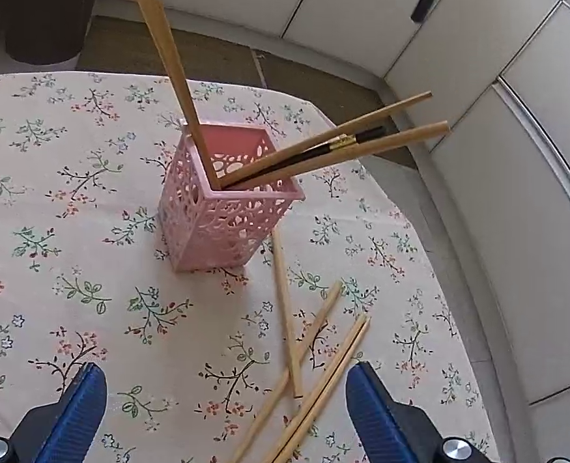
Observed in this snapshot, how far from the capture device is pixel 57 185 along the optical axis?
30.8 centimetres

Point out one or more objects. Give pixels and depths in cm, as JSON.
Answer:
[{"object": "pink lattice holder", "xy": [227, 211], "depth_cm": 27.0}]

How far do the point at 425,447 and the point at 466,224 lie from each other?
100.2cm

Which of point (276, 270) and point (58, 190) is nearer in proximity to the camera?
point (58, 190)

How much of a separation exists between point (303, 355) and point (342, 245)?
0.141 meters

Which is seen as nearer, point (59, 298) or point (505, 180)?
point (59, 298)

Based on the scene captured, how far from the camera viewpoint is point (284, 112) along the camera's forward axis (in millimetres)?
508

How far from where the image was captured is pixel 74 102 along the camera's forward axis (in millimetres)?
368

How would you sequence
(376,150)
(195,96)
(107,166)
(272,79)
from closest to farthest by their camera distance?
1. (376,150)
2. (107,166)
3. (195,96)
4. (272,79)

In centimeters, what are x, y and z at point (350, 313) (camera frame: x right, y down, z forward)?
(6.4, 7.7, 37.6)

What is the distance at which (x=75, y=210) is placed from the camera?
30.3 centimetres

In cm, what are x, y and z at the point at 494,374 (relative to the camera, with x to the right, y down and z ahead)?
(52.2, 32.8, 84.2)

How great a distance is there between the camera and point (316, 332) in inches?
13.54

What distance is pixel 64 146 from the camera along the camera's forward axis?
333mm

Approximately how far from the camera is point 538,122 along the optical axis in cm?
78.8

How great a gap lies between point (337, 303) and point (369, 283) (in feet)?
0.183

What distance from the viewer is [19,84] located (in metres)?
0.351

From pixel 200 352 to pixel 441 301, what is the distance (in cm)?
30.5
